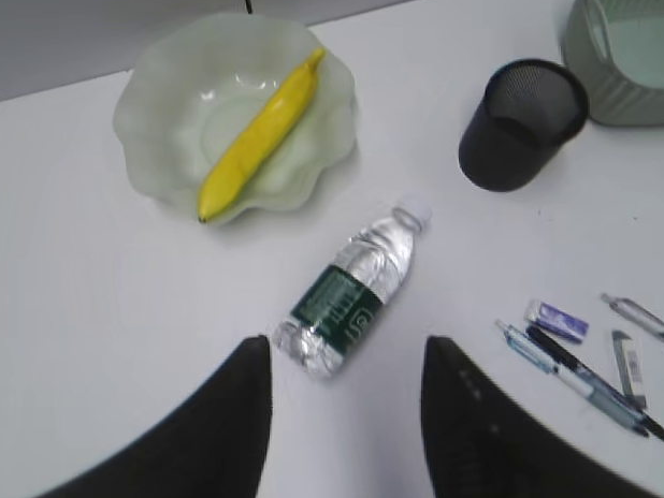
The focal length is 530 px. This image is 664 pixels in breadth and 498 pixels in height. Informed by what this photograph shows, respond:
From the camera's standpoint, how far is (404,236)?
1.468 ft

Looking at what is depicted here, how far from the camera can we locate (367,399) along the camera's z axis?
45.4 cm

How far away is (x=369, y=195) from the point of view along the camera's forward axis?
50.1 centimetres

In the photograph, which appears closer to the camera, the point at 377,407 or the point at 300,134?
the point at 377,407

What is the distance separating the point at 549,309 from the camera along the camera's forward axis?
18.17 inches

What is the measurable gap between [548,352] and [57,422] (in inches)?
16.46

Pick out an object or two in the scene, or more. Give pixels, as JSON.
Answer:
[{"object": "pen holder", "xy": [517, 128]}]

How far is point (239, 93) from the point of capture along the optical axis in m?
0.527

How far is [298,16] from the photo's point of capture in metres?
0.540

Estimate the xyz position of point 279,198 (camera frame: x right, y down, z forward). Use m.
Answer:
(-0.046, -0.045, 0.466)

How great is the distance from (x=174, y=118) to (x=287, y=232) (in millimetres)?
158

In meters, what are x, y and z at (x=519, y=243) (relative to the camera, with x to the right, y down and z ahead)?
(0.172, -0.006, 0.487)

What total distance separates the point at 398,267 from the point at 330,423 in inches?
5.62

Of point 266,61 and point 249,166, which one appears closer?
point 249,166

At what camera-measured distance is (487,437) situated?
79 millimetres

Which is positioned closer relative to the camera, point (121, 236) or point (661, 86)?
point (661, 86)

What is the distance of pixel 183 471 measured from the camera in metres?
0.070

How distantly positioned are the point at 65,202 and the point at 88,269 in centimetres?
7.2
